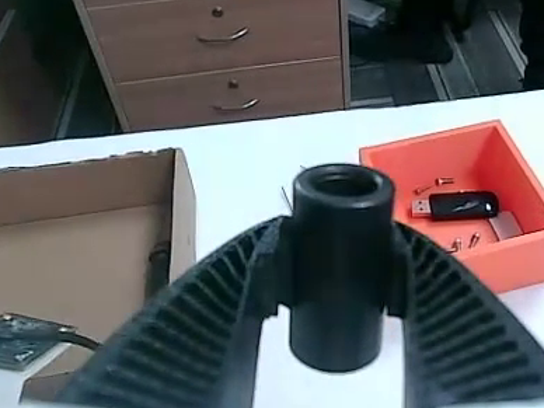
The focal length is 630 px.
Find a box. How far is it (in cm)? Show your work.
Location: (477, 154)
Endpoints: (426, 136), (522, 286)
Span in pixels = sqrt((522 - 426)^2 + (286 - 136)^2) = 178 px
Actual span: about 11.2 cm
Depth = focal length * actual span / span in pixels = 630 * 11.2 / 178 = 39.6 cm
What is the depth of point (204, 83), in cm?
128.7
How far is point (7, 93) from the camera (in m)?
1.377
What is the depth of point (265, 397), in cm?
34.9
